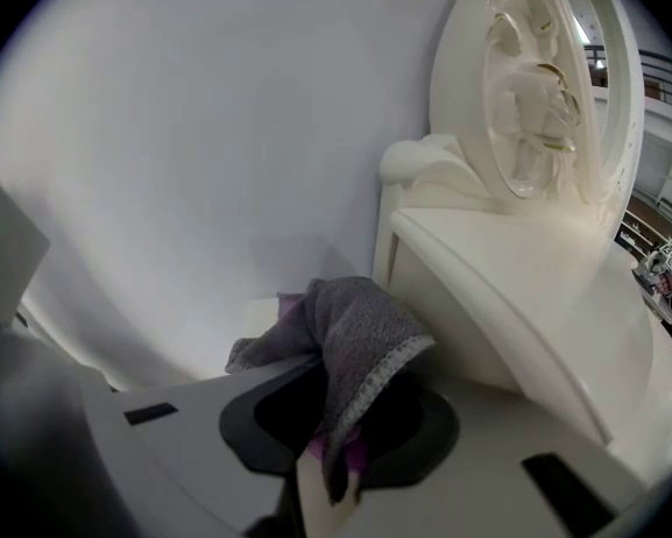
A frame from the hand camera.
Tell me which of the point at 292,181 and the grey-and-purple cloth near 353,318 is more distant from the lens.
The point at 292,181
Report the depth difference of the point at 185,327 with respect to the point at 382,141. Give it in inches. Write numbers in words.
Three inches
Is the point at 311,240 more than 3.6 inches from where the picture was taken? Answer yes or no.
Yes
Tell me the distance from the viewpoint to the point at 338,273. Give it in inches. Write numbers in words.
Six inches
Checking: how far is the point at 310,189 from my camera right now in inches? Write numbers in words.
Four inches
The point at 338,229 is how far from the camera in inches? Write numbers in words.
Five inches
